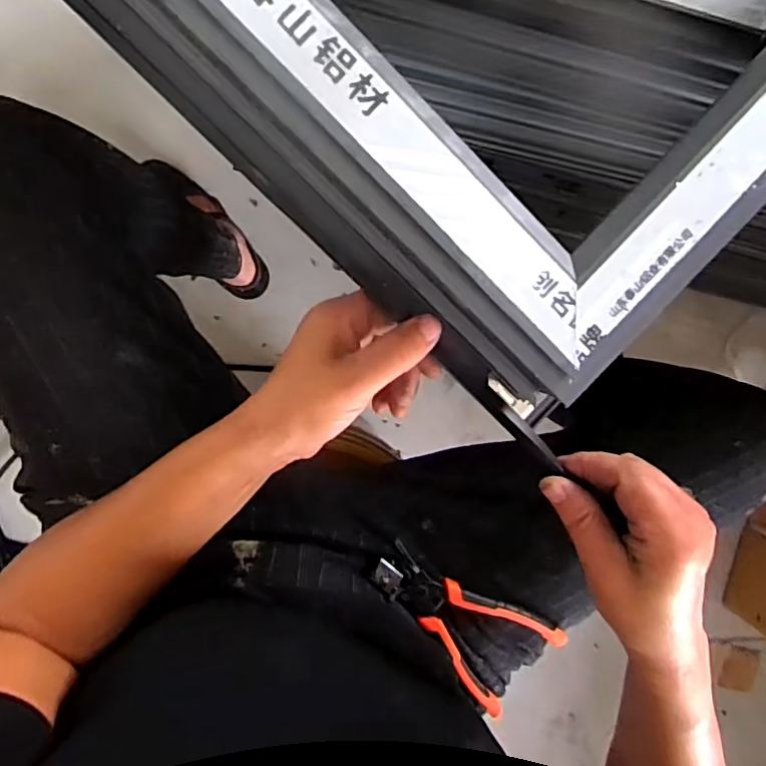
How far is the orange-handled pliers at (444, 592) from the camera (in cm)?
48.3
